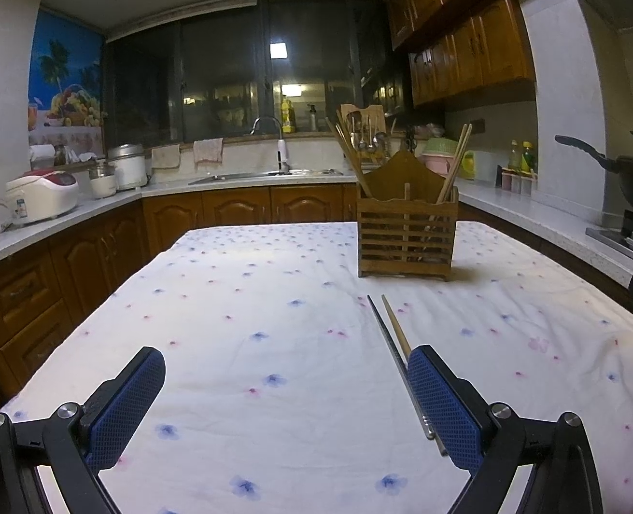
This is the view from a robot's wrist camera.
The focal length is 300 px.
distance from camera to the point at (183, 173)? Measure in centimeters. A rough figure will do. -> Around 182 cm.
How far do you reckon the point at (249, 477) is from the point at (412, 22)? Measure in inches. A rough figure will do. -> Around 78 in.
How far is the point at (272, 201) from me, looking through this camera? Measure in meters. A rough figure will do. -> Around 1.41 m.
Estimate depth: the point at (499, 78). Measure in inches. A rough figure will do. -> Around 34 in.
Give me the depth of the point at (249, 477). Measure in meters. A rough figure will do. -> Around 0.14 m.
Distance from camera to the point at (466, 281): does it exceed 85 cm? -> No.
